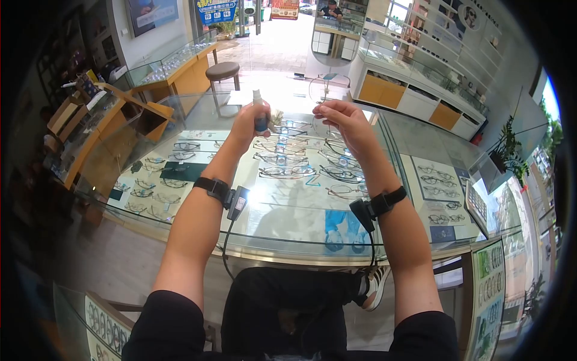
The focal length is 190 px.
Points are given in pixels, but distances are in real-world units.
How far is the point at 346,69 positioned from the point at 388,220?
232.8cm

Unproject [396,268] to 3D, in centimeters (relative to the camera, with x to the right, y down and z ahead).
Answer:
(20.7, 15.7, 27.8)

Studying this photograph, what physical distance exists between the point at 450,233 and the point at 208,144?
1.170 m

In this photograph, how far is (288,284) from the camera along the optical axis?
49.7cm

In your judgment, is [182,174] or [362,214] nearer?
[362,214]

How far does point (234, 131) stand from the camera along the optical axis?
13.67 inches

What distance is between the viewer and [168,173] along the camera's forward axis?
658 mm

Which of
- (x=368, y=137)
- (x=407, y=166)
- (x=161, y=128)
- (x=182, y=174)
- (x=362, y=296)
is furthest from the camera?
(x=407, y=166)

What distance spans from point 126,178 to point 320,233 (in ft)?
2.924

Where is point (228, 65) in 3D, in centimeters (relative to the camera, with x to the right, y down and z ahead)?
(-56.5, -116.5, 145.2)

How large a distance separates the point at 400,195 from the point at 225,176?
333 mm

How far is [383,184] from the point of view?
302 millimetres

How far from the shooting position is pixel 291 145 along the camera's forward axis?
18.87 inches

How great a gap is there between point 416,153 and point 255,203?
0.848 m

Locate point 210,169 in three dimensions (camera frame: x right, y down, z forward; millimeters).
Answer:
(-147, -31, 334)

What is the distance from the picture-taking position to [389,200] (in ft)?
0.982

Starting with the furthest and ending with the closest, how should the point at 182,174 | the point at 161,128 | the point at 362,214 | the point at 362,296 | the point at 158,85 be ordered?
the point at 158,85, the point at 182,174, the point at 362,296, the point at 161,128, the point at 362,214

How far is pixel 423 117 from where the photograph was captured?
1964 mm

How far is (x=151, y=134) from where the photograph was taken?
0.488m

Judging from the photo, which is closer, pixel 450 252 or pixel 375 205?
pixel 375 205

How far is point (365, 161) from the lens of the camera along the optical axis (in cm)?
31.8

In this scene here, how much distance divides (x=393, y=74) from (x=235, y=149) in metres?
2.189

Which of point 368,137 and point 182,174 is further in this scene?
point 182,174
